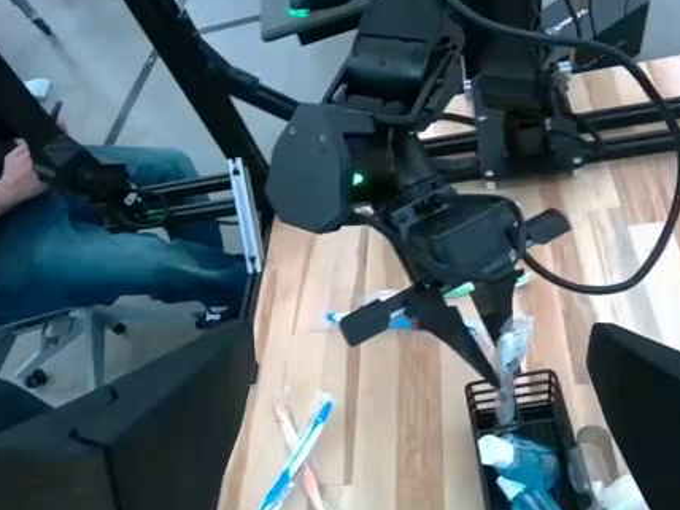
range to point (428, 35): 33.4cm
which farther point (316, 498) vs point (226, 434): point (316, 498)
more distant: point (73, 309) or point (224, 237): point (224, 237)
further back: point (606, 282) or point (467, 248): point (606, 282)
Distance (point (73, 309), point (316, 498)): 99.7cm
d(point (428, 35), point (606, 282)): 34.9cm
